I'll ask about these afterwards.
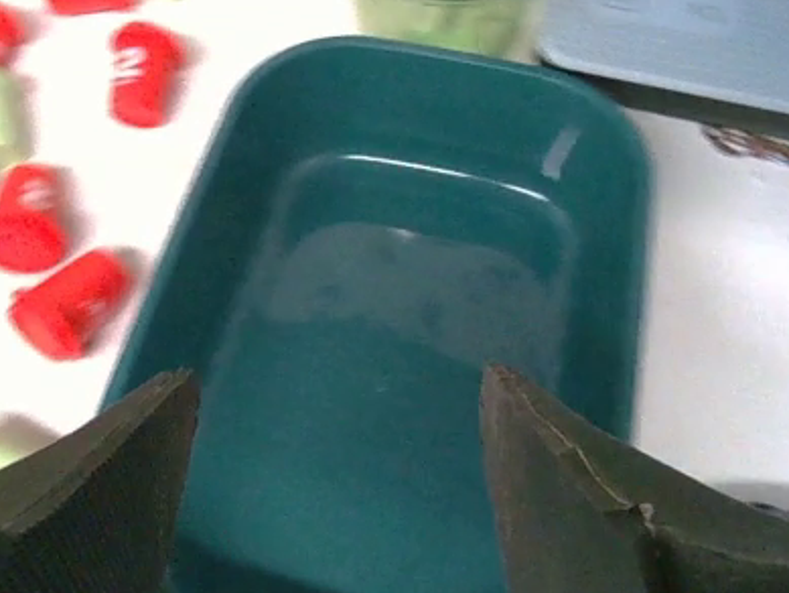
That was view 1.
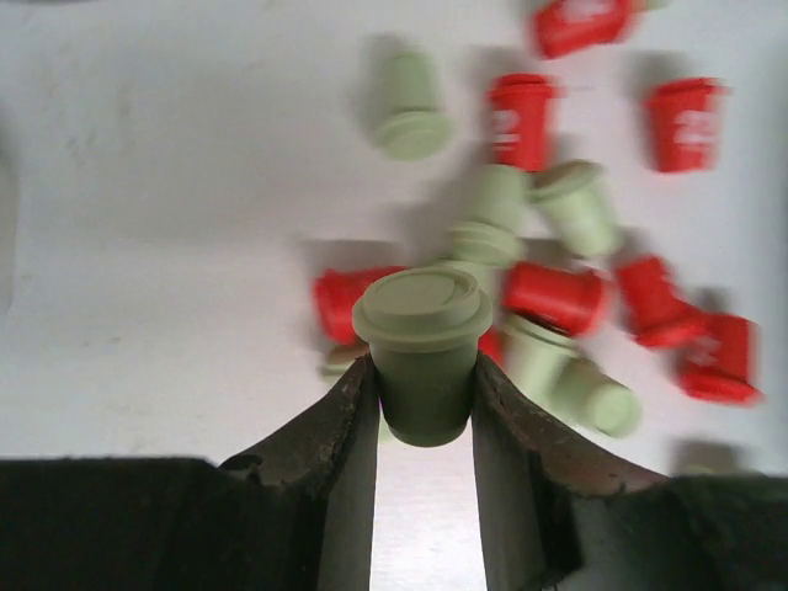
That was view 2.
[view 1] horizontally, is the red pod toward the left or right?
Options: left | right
left
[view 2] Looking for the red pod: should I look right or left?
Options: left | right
right
